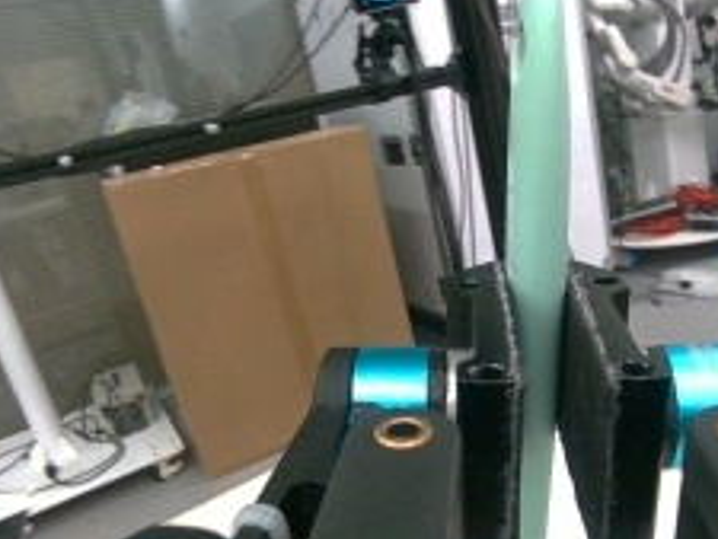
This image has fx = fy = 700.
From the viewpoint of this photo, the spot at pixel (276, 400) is 88.3 in away.
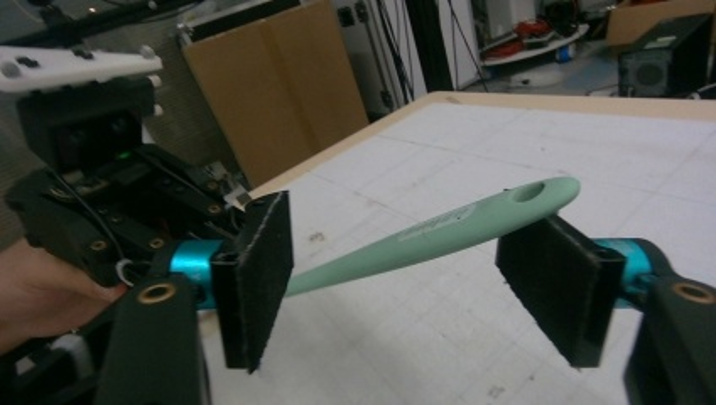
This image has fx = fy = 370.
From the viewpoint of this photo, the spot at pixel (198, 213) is 7.2 in away.
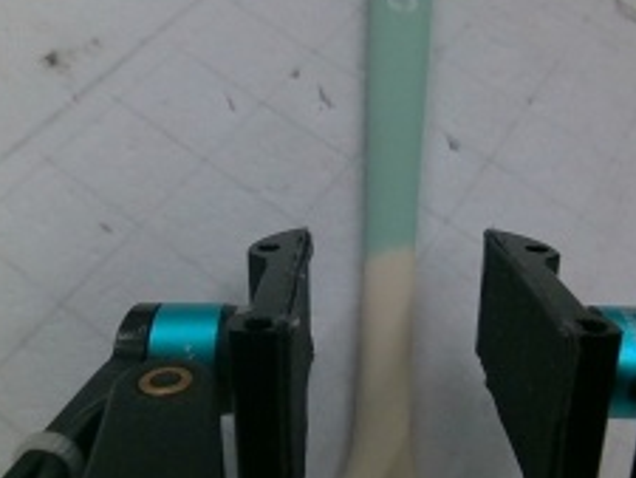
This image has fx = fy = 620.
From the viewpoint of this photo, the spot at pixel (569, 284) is 4.8 in away.
